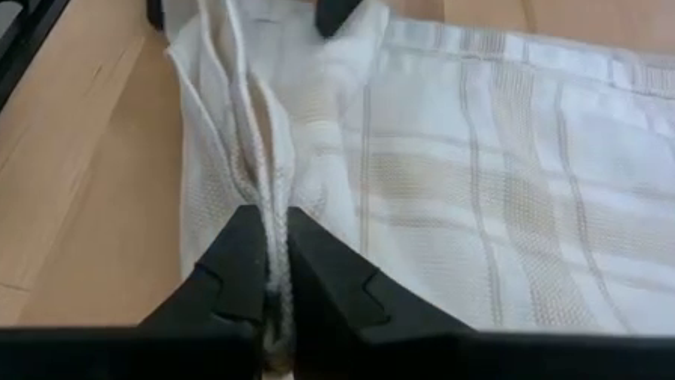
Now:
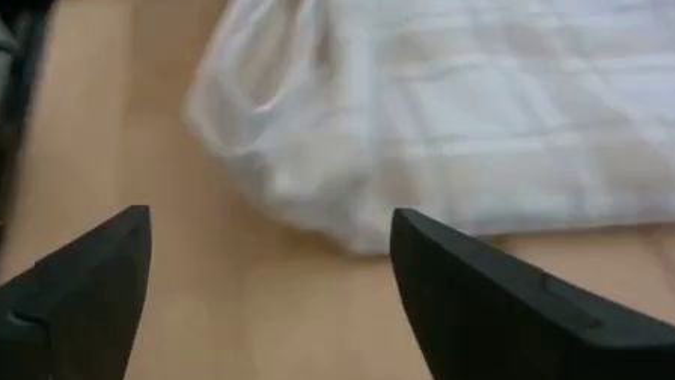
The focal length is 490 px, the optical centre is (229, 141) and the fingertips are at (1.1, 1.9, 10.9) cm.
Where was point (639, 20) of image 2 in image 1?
[666, 214]
